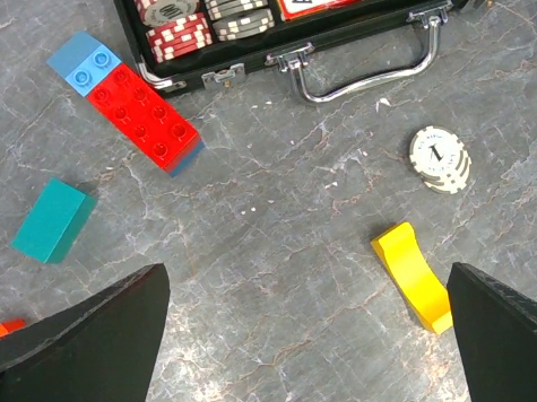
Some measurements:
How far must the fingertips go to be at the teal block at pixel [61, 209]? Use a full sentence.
The gap between the jaw tips and the teal block at pixel [61, 209] is about 22.4 centimetres.

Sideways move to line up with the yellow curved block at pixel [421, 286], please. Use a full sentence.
The left/right displacement of the yellow curved block at pixel [421, 286] relative to the tool tip is 7.7 centimetres to the right.

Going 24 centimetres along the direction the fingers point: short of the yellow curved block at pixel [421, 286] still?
No.

